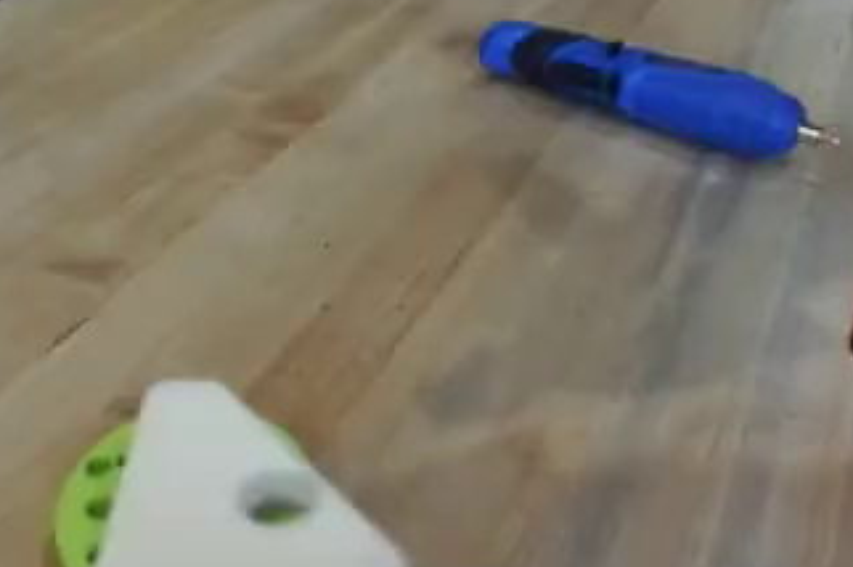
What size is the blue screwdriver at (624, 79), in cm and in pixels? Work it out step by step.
Physical span ≈ 22.2 cm
Opposite edges: (484, 38), (834, 141)
Apparent span = √((834 - 484)² + (141 - 38)²) = 365 px
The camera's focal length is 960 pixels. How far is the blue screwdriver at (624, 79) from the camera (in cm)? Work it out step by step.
Depth = focal length · physical span / apparent span = 960 · 22.2 / 365 = 58.4 cm
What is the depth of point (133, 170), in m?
0.541
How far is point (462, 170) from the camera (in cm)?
54.8
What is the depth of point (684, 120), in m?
0.555
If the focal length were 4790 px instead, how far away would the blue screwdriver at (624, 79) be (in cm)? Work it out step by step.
Depth = focal length · physical span / apparent span = 4790 · 22.2 / 365 = 291.3 cm
